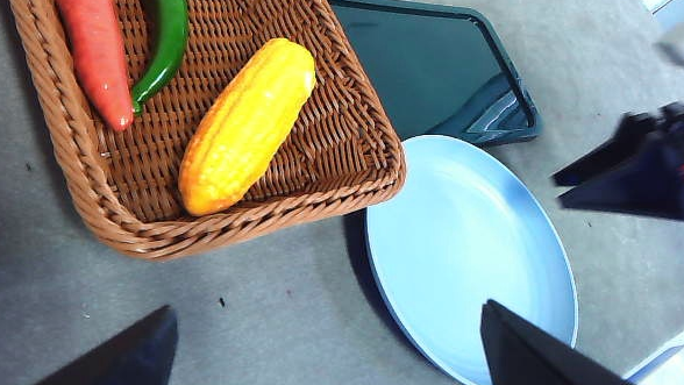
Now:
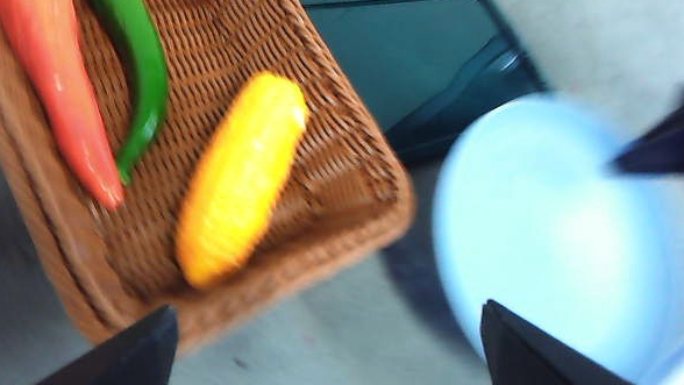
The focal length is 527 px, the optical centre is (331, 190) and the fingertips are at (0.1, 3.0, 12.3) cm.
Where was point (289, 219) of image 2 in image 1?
[286, 179]
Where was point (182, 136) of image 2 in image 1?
[193, 86]
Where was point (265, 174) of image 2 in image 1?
[272, 122]
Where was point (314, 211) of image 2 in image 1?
[311, 176]
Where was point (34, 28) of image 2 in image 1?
out of view
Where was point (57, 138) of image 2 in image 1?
[78, 63]
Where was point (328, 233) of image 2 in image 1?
[324, 189]
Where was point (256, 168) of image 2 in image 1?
[265, 113]
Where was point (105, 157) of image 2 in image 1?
[121, 85]
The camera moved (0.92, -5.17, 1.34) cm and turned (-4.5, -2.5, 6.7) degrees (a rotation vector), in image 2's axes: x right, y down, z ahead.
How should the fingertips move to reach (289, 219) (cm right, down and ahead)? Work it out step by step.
Same point in image 1: (286, 179)
Lens distortion: small
With the camera's turn undone = (286, 179) rotated by (4.5, 2.5, -6.7) degrees = (306, 142)
Parallax in y = 142 − 219 = -77 px
Pixels from centre = 142 − 190 = -48 px
Depth = (focal length × move down − pixels from centre × move ahead) ÷ parallax = (527 × (-5.17) − (-48) × 1.34) ÷ (-77) = (-2724.59 − (-64.32)) ÷ (-77) = -2660.27 ÷ (-77) = 34.5 cm
Right of the camera = (x − centre x) × depth ÷ focal length = (289 − 331) × 34.5 ÷ 527 = -2.7 cm
Down from the camera = (y − centre y) × depth ÷ focal length = (219 − 190) × 34.5 ÷ 527 = 1.9 cm
From the fingertips = (right, down, depth) − fingertips = (-2.7, 1.9, 34.5) − (0.1, 3.0, 12.3) = (-2.8, -1.1, 22.2) cm
Is that point where the fingertips would close? no
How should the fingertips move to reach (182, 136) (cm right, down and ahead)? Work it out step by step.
Same point in image 1: (193, 86)
Lens distortion: small
With the camera's turn undone = (193, 86) rotated by (4.5, 2.5, -6.7) degrees = (201, 59)
Parallax in y = 59 − 136 = -77 px
Pixels from centre = 59 − 190 = -131 px
Depth = (focal length × move down − pixels from centre × move ahead) ÷ parallax = (527 × (-5.17) − (-131) × 1.34) ÷ (-77) = (-2724.59 − (-175.54)) ÷ (-77) = -2549.05 ÷ (-77) = 33.1 cm
Right of the camera = (x − centre x) × depth ÷ focal length = (182 − 331) × 33.1 ÷ 527 = -9.4 cm
Down from the camera = (y − centre y) × depth ÷ focal length = (136 − 190) × 33.1 ÷ 527 = -3.4 cm
From the fingertips = (right, down, depth) − fingertips = (-9.4, -3.4, 33.1) − (0.1, 3.0, 12.3) = (-9.5, -6.4, 20.8) cm
Is that point where the fingertips would close? no
